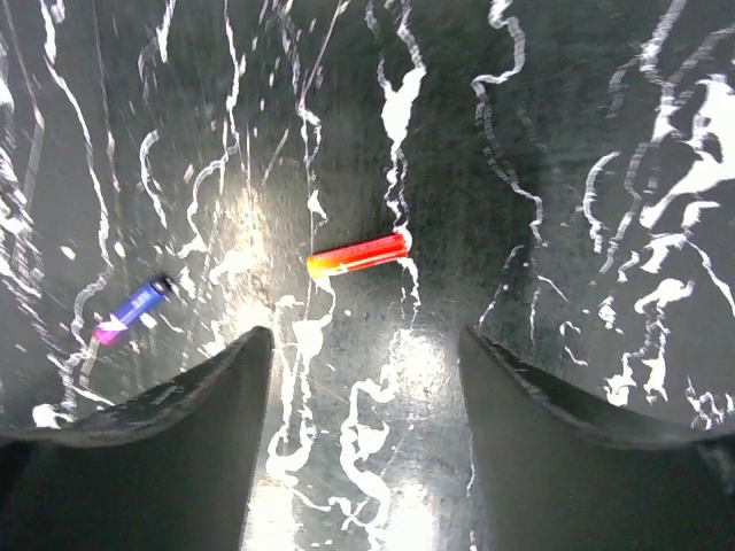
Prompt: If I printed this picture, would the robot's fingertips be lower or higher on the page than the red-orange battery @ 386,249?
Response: lower

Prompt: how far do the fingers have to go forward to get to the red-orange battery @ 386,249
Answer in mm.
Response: roughly 49mm

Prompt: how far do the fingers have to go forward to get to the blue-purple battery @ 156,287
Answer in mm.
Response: roughly 48mm

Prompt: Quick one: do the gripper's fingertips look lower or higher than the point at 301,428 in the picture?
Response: higher

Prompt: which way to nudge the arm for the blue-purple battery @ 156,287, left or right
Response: left

